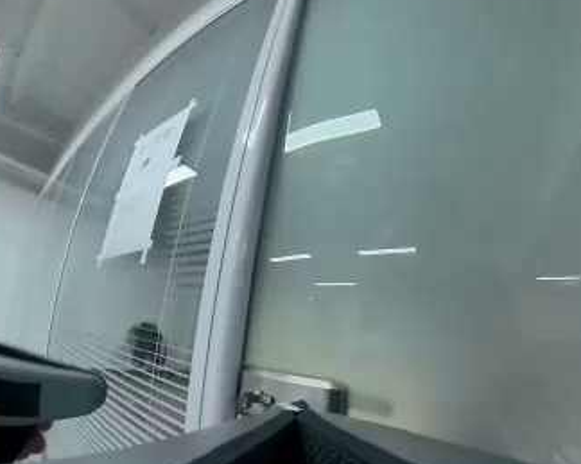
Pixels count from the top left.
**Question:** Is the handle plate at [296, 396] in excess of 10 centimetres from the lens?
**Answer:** Yes

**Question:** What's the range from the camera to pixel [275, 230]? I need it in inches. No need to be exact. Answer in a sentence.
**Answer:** The camera sees pixel [275, 230] at a depth of 18 inches.

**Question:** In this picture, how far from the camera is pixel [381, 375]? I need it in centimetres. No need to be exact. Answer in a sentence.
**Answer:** From the lens, pixel [381, 375] is about 29 centimetres away.

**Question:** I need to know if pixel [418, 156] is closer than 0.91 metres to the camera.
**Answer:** Yes

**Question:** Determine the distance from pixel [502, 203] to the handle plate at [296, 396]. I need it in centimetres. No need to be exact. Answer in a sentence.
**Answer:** A string stretched from pixel [502, 203] to the handle plate at [296, 396] would measure 37 centimetres.

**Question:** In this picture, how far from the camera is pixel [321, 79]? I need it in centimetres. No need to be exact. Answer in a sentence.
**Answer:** From the viewpoint of this photo, pixel [321, 79] is 55 centimetres away.

